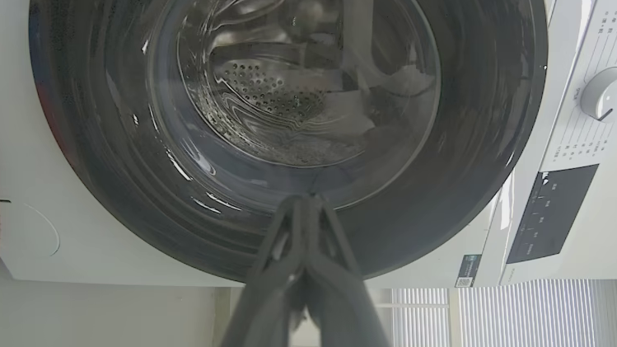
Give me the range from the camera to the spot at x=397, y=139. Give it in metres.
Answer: 0.463 metres.
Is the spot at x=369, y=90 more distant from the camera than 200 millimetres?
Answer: Yep.
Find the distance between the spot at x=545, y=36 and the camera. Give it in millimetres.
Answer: 367 millimetres.
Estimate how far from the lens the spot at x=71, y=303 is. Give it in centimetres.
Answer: 81.7 centimetres.
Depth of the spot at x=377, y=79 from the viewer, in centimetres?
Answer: 44.8 centimetres.
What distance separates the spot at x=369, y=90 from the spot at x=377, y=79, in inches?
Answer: 0.6 inches.
